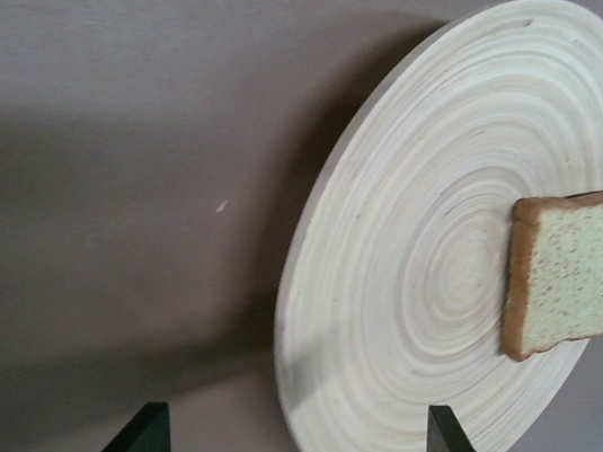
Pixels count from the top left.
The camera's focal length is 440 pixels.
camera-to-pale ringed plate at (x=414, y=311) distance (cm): 25
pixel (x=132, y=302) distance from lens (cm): 18
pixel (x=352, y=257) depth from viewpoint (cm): 20
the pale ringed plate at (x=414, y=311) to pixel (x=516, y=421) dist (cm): 15
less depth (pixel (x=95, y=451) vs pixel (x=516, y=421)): pixel (x=95, y=451)
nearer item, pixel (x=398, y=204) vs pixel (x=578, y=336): pixel (x=398, y=204)
